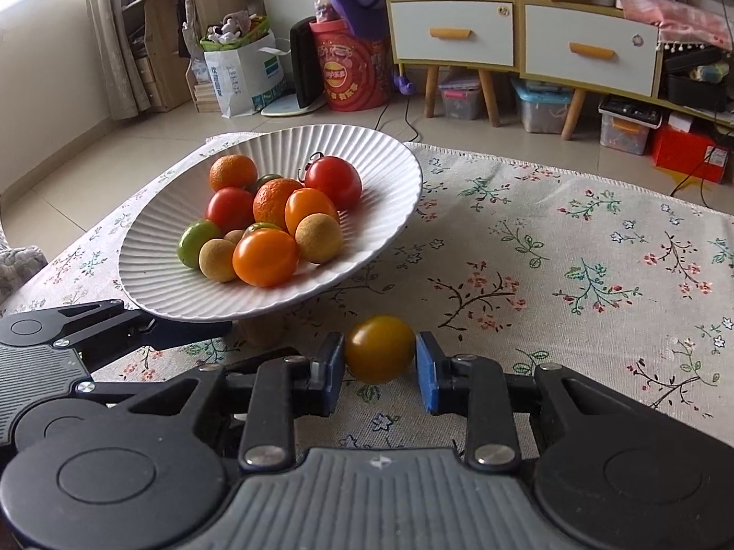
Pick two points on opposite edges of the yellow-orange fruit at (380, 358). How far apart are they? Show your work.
Actual size ≈ 2.6 cm
Edge pixels: (380, 315), (380, 383)
Size in the image = 383 − 315 = 68 px
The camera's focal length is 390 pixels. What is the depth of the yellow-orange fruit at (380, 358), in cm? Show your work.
Depth = focal length × actual size ÷ size in the image = 390 × 2.6 ÷ 68 = 14.9 cm
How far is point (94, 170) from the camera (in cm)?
140.3
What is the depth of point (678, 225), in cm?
22.3
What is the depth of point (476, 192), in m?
0.273
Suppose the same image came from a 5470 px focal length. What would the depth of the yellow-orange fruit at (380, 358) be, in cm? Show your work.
Depth = focal length × actual size ÷ size in the image = 5470 × 2.6 ÷ 68 = 209.1 cm
